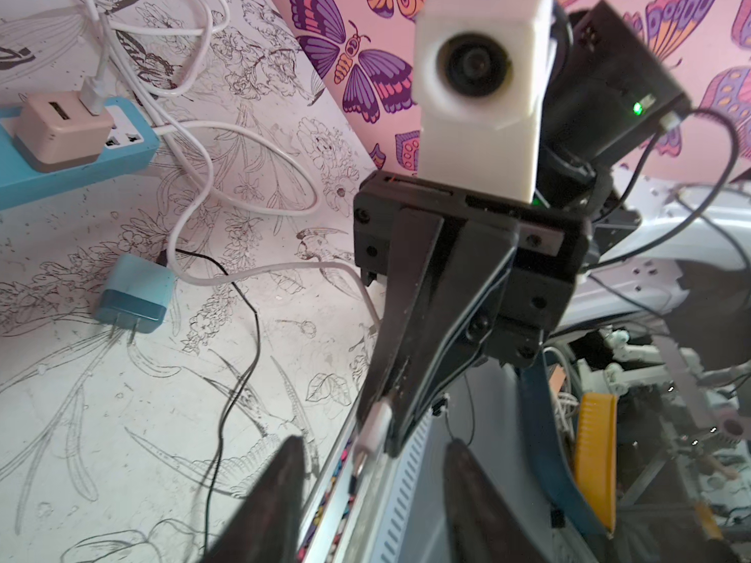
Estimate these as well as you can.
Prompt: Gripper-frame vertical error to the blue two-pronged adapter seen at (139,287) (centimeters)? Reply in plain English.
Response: In the gripper frame, the vertical correction needed to align with the blue two-pronged adapter seen at (139,287) is 4.2 cm down.

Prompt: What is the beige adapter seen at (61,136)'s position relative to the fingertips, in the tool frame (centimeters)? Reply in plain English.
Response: Travel 19.4 cm left, 5.8 cm up and 15.9 cm forward.

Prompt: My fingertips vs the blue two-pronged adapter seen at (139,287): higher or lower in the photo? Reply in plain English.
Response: The fingertips are lower in the photo.

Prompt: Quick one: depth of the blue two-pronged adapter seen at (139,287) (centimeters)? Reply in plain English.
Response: That's 25.4 cm.

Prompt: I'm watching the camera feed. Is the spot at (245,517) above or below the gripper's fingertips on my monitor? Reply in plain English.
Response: The spot at (245,517) appears below the gripper's fingertips in the picture.

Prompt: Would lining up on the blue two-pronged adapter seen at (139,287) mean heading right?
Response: No.

